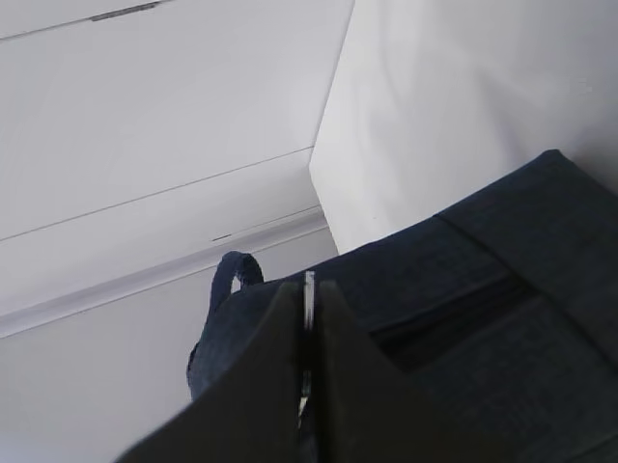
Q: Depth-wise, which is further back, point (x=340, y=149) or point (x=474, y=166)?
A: Point (x=340, y=149)
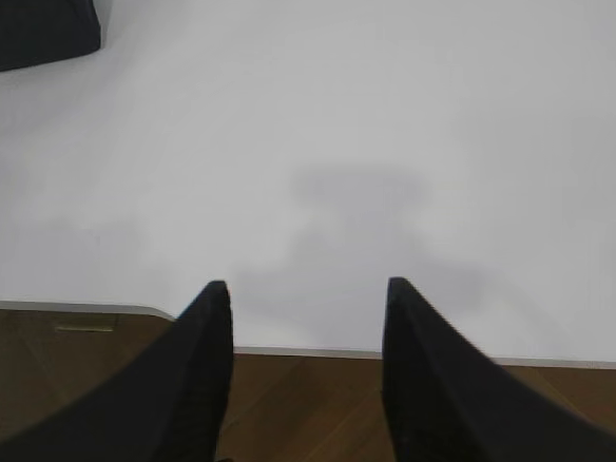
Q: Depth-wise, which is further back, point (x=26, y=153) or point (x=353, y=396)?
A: Point (x=353, y=396)
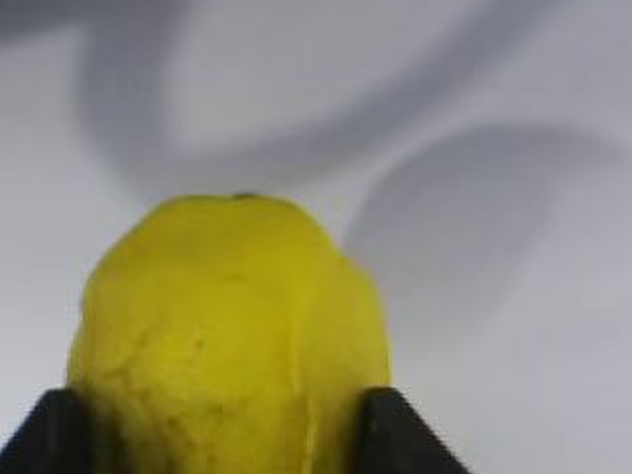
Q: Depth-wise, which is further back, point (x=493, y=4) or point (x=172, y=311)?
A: Point (x=493, y=4)
